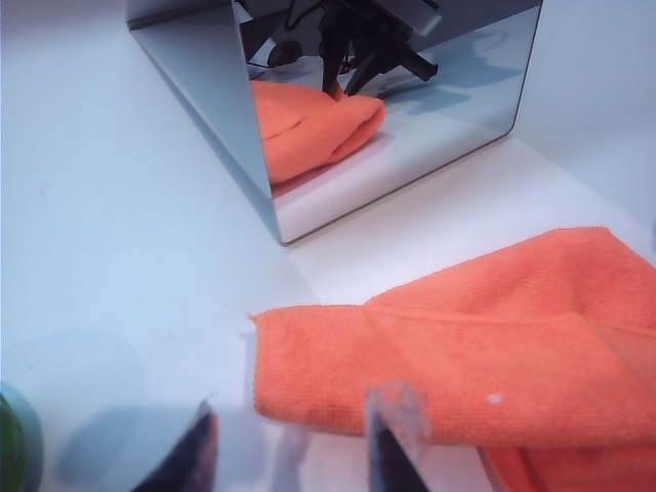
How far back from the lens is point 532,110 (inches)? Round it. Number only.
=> 14
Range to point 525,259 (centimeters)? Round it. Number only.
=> 24
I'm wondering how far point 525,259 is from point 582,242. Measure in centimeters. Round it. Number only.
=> 4
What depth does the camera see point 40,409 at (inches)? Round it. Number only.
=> 8
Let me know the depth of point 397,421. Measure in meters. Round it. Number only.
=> 0.18
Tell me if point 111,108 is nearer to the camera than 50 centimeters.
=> yep
